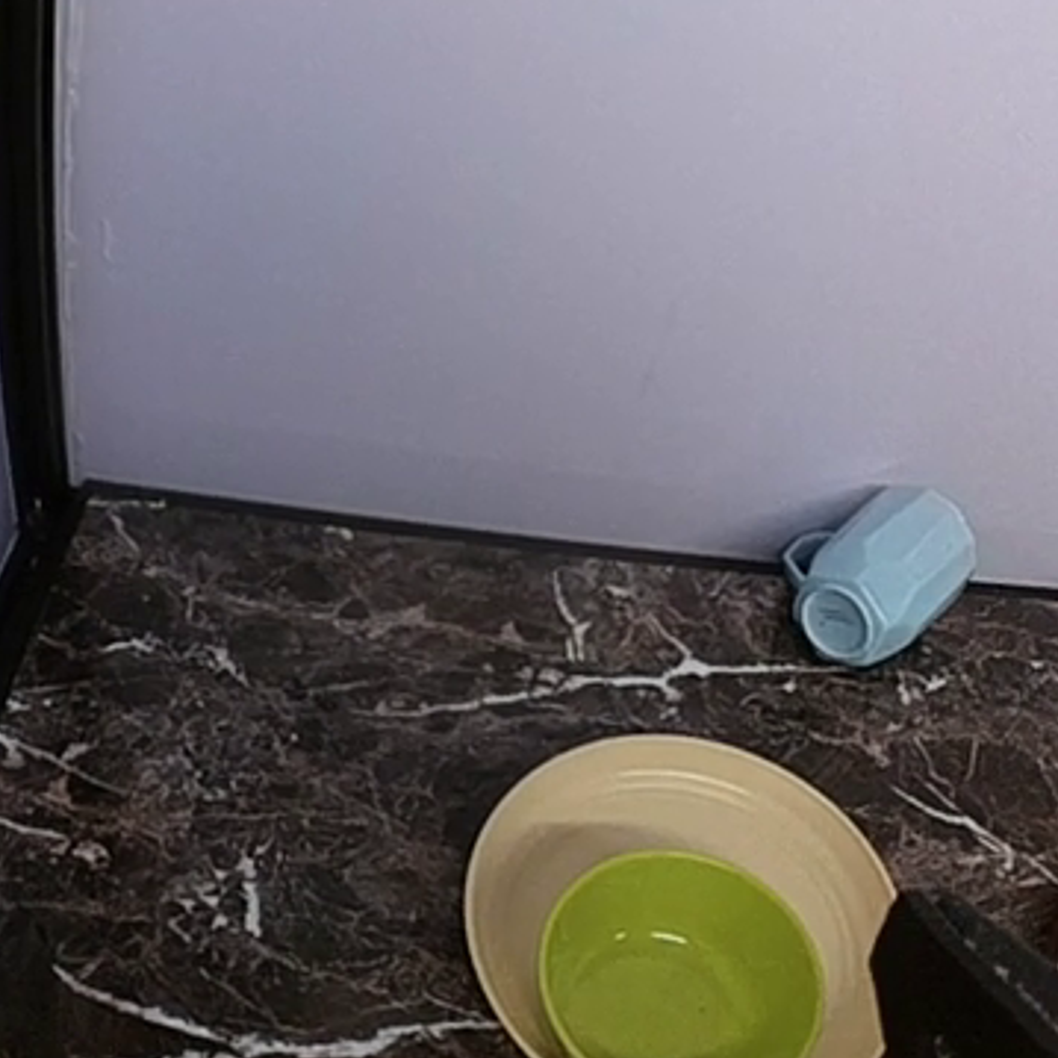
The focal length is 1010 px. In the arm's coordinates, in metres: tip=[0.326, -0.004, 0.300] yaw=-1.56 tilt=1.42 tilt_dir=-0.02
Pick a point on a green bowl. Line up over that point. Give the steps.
Green bowl: pixel (682, 985)
Spot straight below the gripper: below the picture
Gap right in the picture ≈ 0.136 m
Gap up in the picture ≈ 0.134 m
Picture right, in the arm's axes = (cos(yaw), sin(yaw)) = (cos(-1.56), sin(-1.56)) = (0.011, -1.000)
Picture up, in the arm's axes = (-sin(yaw), cos(yaw)) = (1.000, 0.011)
Move = gap right * picture right + gap up * picture up = 0.136 * (0.011, -1.000) + 0.134 * (1.000, 0.011) = (0.135, -0.135) m
New position = tip + move = (0.326, -0.004) + (0.135, -0.135) = (0.461, -0.139) m
Distance to move = sqrt(0.135^2 + (-0.135)^2) = 0.191 m
Already lined up (within 0.02 m)? 0.191 >= 0.02, so no
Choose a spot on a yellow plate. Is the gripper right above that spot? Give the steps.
Yellow plate: pixel (552, 862)
Spot straight below the gripper: below the picture
Gap right in the picture ≈ 0.088 m
Gap up in the picture ≈ 0.198 m
Picture right, in the arm's axes = (cos(yaw), sin(yaw)) = (cos(-1.56), sin(-1.56)) = (0.011, -1.000)
Picture up, in the arm's axes = (-sin(yaw), cos(yaw)) = (1.000, 0.011)
Move = gap right * picture right + gap up * picture up = 0.088 * (0.011, -1.000) + 0.198 * (1.000, 0.011) = (0.199, -0.086) m
New position = tip + move = (0.326, -0.004) + (0.199, -0.086) = (0.525, -0.090) m
Distance to move = sqrt(0.199^2 + (-0.086)^2) = 0.217 m
Lined up (within 0.02 m)? 0.217 >= 0.02, so no
